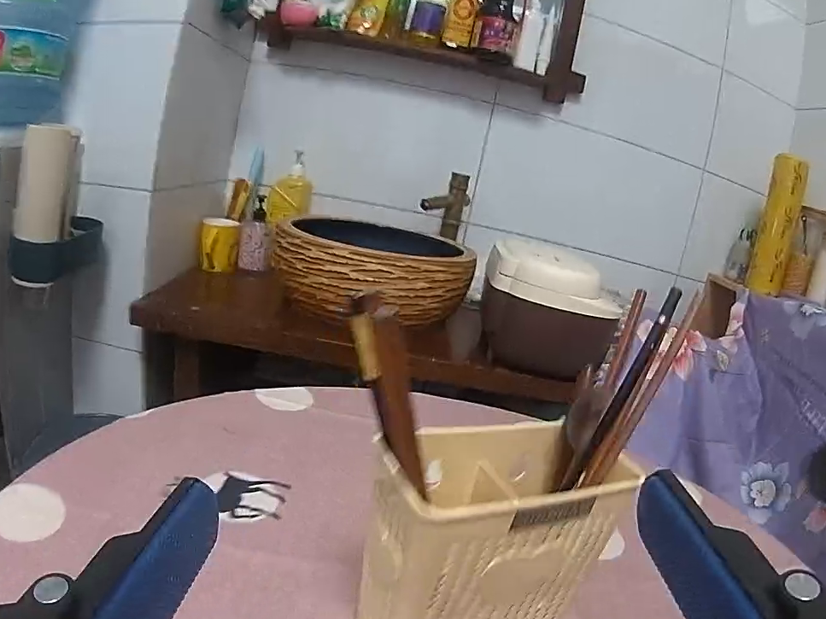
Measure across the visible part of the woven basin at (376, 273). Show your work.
True span: about 35.1 cm
Opposite edges: (273, 262), (469, 289)
Apparent span = sqrt((469 - 273)^2 + (289 - 262)^2) = 198 px
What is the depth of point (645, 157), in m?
1.215
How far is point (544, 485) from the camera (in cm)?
32.7
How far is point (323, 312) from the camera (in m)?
0.881
